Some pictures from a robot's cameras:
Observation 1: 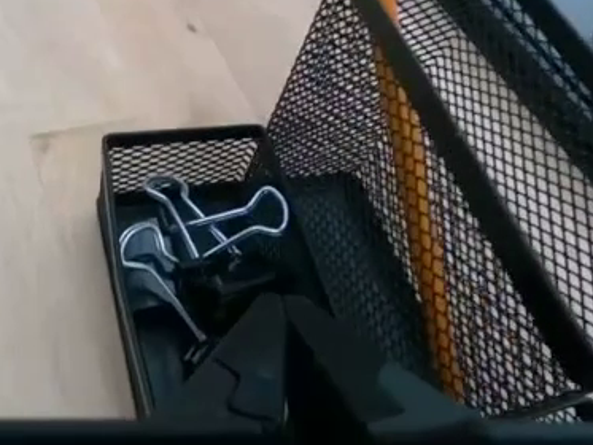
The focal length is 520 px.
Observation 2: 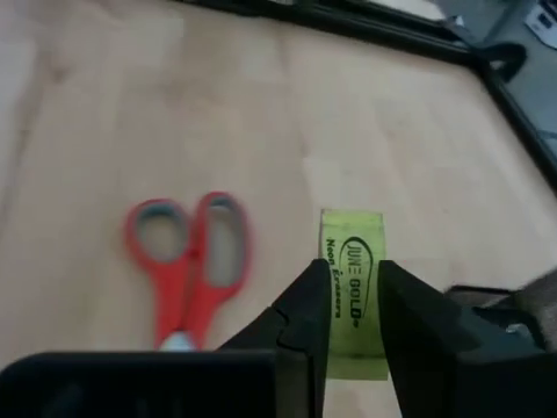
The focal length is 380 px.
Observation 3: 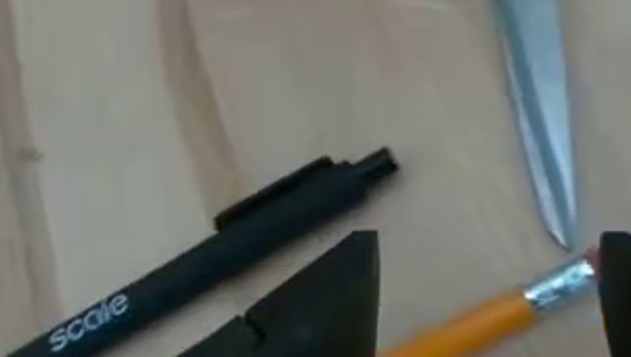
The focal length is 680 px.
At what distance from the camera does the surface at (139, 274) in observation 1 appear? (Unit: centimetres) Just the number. 14.8
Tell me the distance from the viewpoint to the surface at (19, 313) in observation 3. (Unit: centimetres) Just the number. 16.7
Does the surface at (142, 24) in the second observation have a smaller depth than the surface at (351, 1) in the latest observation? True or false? False
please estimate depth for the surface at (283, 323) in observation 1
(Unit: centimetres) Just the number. 8.9
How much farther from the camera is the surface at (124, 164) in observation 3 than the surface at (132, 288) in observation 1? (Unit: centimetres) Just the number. 2.5
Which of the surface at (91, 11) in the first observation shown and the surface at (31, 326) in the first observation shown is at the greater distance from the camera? surface at (91, 11) in the first observation shown
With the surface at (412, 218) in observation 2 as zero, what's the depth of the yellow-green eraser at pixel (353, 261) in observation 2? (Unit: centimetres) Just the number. -20.0
